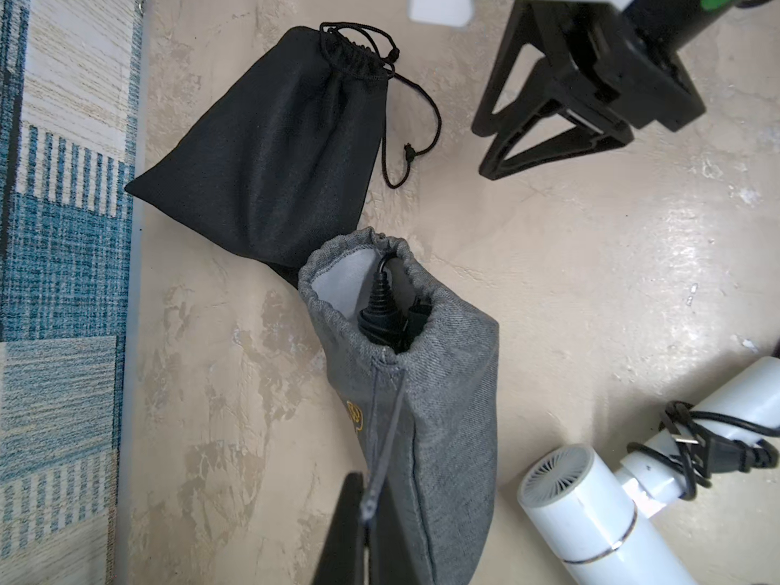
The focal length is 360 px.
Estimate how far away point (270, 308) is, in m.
0.388
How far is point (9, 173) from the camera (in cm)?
35.8
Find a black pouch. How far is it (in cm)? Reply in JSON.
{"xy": [265, 176], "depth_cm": 30.2}
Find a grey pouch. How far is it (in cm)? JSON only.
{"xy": [440, 475], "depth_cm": 21.5}
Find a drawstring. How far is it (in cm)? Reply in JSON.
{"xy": [415, 154], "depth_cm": 34.6}
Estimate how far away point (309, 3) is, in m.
0.398
